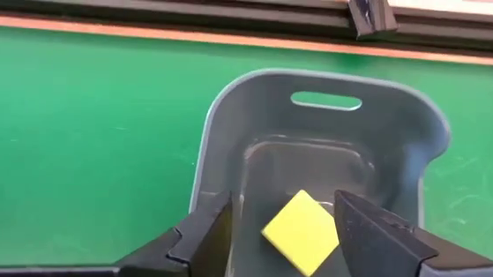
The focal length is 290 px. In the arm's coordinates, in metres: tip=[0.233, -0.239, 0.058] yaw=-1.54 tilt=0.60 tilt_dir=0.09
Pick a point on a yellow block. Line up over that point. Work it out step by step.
Yellow block: pixel (302, 231)
Spot straight below the gripper: (285, 210)
Gap right in the image ≈ 0.008 m
Gap up in the image ≈ -0.010 m
Image right, in the arm's axes = (cos(yaw), sin(yaw)) = (cos(-1.54), sin(-1.54)) = (0.031, -1.000)
Image up, in the arm's axes = (-sin(yaw), cos(yaw)) = (1.000, 0.031)
Move = gap right × image right + gap up × image up = 0.008 × (0.031, -1.000) + (-0.010) × (1.000, 0.031) = (-0.010, -0.008) m
Goal = tip + move = (0.233, -0.239) + (-0.010, -0.008) = (0.223, -0.247) m
Distance to move = √((-0.010)² + (-0.008)²) = 0.013 m
Lined up already (within 0.02 m)? 0.013 < 0.02, so yes
